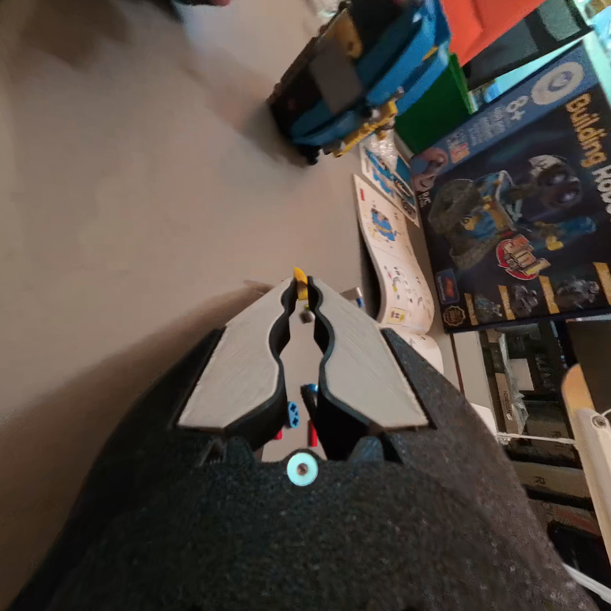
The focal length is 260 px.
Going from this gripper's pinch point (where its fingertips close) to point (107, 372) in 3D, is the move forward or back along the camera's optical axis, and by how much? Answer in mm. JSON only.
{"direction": "back", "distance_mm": 52}

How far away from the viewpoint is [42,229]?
9.6 cm

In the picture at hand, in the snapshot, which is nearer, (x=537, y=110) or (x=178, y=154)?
(x=178, y=154)

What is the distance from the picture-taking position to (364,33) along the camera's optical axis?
0.512ft

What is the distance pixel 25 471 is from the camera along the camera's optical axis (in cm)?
8.0

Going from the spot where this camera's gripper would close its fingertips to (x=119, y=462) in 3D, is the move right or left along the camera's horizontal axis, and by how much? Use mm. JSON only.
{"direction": "left", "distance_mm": 40}

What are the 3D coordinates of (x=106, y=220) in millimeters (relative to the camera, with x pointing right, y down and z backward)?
(-86, -37, -111)

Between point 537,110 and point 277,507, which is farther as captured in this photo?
point 537,110

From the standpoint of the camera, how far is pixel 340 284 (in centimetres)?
22.9

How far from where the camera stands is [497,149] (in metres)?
0.364

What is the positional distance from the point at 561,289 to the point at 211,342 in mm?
401

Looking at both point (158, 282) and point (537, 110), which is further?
point (537, 110)

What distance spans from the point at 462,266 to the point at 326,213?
0.267 meters

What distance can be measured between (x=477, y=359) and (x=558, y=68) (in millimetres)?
446

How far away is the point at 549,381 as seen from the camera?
335.8 cm

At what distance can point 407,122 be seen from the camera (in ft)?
1.436

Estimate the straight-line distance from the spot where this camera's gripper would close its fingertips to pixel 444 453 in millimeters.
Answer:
111

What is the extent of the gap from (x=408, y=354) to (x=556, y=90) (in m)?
0.465

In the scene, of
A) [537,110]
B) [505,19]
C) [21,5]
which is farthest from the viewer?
[505,19]

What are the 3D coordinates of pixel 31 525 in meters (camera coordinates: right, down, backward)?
(-0.084, 0.068, -0.079)

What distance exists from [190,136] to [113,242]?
8.4 cm

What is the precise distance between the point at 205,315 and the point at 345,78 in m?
0.177

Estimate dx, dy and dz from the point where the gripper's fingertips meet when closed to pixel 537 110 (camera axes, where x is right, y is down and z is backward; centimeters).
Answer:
(30.3, -23.9, -18.2)

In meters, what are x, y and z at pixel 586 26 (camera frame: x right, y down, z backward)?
(0.854, -0.850, -0.780)

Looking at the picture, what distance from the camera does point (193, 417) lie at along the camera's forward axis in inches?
2.57

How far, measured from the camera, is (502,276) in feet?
1.147

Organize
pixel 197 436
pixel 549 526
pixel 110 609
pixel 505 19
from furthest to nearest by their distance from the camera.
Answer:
pixel 549 526, pixel 505 19, pixel 197 436, pixel 110 609
